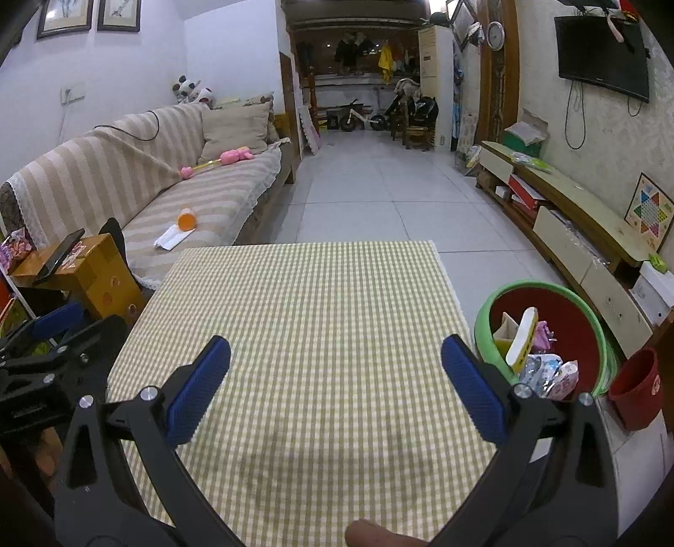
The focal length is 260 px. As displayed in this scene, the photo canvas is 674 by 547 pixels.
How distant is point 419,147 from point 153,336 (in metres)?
3.287

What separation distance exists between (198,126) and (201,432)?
1.786 metres

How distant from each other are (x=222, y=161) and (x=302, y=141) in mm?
1509

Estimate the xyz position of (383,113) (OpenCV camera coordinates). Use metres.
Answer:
(0.827, -2.843, 3.948)

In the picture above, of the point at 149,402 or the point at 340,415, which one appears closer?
the point at 149,402

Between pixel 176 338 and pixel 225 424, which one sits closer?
pixel 225 424

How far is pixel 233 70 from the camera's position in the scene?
1.474 meters

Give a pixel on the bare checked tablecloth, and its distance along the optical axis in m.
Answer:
(296, 316), 0.371 m

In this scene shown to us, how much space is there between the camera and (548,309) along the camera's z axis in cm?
34.0

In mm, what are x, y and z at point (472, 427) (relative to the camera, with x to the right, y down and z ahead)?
(150, 173, 223)

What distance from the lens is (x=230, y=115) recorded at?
141.4 cm

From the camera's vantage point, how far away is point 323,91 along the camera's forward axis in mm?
3758

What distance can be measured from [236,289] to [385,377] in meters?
0.281

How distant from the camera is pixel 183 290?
420mm

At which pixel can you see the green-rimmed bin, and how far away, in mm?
(482, 324), 295 mm

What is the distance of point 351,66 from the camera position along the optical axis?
11.048 feet

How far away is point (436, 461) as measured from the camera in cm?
20.1

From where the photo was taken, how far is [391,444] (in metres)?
0.225

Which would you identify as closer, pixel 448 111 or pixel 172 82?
pixel 172 82
